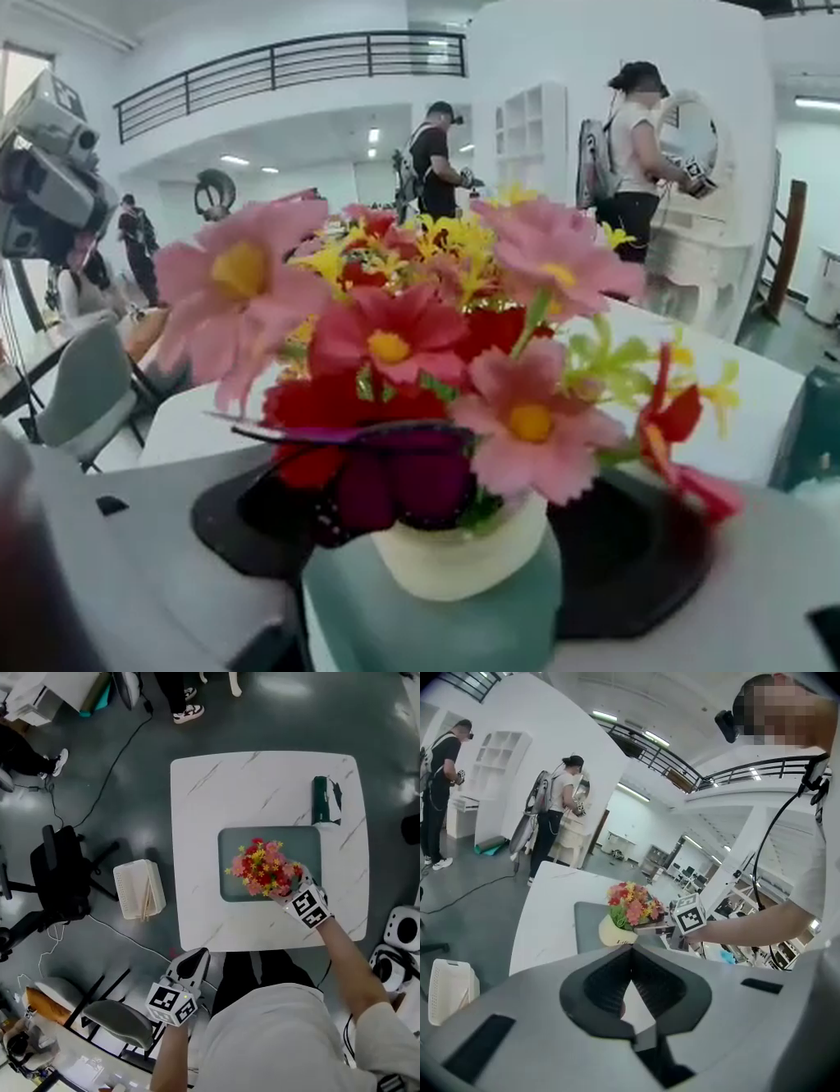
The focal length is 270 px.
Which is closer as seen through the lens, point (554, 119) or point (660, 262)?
point (660, 262)

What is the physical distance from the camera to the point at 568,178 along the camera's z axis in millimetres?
1971

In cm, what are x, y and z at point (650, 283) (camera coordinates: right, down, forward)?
(139.9, -29.8, 126.9)

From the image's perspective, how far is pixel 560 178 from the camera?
200.5 centimetres

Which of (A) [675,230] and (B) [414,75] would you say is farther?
(B) [414,75]

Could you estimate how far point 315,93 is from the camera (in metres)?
2.928

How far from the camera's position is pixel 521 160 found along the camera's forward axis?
7.799ft

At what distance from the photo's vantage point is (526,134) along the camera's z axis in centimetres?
208.6

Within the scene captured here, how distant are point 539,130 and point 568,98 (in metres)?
0.395

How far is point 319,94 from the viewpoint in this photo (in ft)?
9.669

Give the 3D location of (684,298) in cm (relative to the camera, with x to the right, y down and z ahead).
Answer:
(167.9, -20.0, 123.6)

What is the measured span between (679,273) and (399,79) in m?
4.375

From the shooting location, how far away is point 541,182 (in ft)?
6.710

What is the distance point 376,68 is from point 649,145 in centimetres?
432.5

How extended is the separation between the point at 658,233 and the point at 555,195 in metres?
1.314

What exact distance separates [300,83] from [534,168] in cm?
365.9

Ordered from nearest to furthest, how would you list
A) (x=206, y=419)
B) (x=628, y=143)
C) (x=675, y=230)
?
(x=206, y=419)
(x=628, y=143)
(x=675, y=230)

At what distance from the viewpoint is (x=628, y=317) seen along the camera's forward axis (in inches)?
13.69

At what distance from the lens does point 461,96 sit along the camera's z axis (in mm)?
3171

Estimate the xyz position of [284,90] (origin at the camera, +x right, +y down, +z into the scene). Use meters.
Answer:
(-2.106, -3.539, 2.831)

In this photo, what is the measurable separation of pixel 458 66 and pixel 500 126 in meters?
2.042

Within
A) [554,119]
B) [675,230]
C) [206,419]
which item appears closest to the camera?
[206,419]

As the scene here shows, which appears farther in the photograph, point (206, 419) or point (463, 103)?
point (463, 103)
